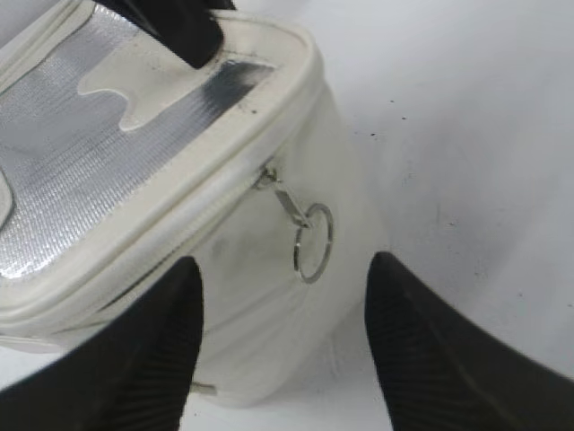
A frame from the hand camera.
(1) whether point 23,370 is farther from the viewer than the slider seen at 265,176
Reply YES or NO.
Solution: YES.
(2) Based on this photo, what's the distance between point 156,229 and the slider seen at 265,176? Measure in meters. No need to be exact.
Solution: 0.04
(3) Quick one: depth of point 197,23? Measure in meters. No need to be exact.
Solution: 0.19
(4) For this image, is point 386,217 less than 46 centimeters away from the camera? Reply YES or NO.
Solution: YES.
